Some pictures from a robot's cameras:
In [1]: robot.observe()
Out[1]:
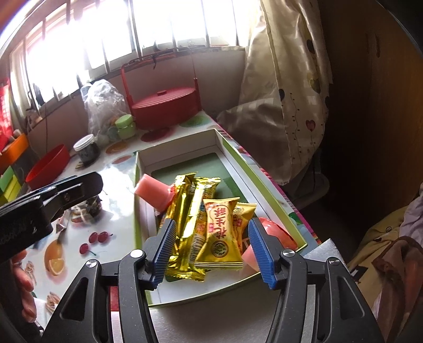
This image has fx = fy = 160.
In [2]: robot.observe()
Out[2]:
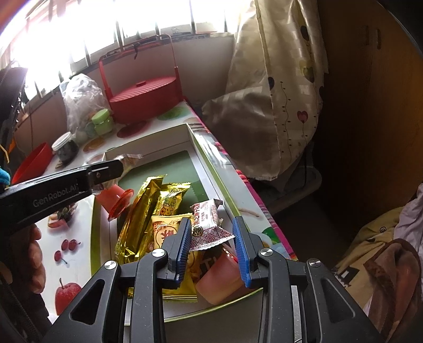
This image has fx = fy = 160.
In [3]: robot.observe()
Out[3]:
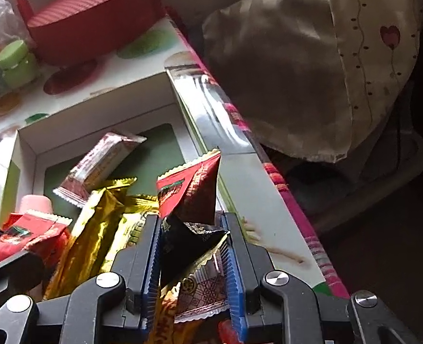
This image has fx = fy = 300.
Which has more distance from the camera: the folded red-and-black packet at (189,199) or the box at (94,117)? the box
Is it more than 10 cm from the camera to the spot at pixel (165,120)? yes
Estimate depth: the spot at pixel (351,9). 39.1 cm
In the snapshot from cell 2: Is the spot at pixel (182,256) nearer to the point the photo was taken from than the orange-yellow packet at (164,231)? yes
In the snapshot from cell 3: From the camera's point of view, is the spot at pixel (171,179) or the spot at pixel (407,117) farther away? the spot at pixel (407,117)
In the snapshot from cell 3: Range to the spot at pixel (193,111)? 25.5 cm
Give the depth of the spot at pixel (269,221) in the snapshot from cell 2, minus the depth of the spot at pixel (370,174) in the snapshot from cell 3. -37.3 cm
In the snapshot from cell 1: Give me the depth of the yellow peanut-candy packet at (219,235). 13.3 cm
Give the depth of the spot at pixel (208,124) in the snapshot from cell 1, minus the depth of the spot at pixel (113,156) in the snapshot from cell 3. 18.9 cm
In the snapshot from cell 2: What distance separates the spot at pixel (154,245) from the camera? 12.1 cm
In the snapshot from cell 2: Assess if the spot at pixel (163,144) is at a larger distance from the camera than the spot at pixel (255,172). no
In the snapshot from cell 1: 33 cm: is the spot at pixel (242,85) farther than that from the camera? yes
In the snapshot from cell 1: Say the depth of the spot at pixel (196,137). 28.8 cm
